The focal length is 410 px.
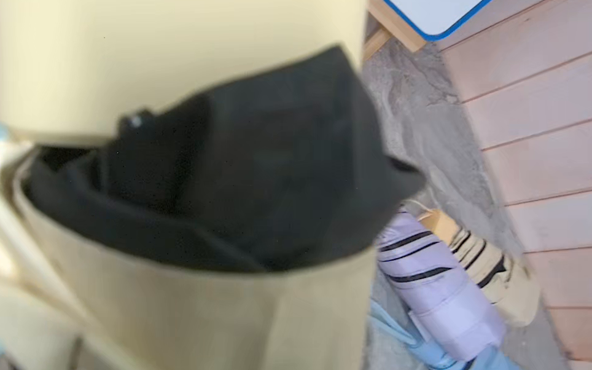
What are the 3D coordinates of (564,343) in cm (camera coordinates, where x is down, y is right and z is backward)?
(18.8, 33.4, -66.4)

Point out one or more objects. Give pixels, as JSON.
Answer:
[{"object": "umbrella", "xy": [172, 310]}]

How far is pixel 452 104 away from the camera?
0.63 metres

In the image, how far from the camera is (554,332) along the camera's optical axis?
656mm

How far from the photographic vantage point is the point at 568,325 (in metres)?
0.66

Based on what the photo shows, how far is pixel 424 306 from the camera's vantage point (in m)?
0.44

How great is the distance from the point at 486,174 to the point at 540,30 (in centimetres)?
18.0

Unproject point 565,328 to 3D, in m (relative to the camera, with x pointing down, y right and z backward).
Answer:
(0.169, 0.334, -0.661)

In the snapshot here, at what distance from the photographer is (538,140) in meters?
0.63

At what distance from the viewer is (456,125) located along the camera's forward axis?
2.047 feet

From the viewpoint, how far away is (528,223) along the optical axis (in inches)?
25.98

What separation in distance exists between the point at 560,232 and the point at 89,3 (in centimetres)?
69.1

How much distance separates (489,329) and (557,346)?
0.27 m

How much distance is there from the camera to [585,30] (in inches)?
22.54

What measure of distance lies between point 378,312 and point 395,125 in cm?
21.0
